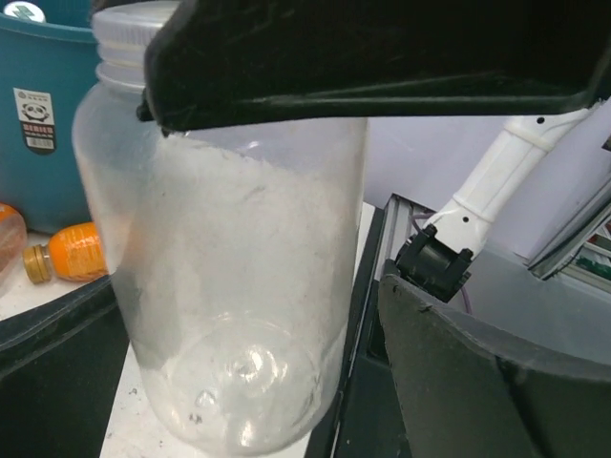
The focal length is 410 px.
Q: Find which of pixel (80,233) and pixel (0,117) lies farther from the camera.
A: Pixel (80,233) is deeper.
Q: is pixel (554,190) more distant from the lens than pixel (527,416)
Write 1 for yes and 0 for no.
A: 1
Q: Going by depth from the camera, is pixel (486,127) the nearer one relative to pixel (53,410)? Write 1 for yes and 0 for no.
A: 0
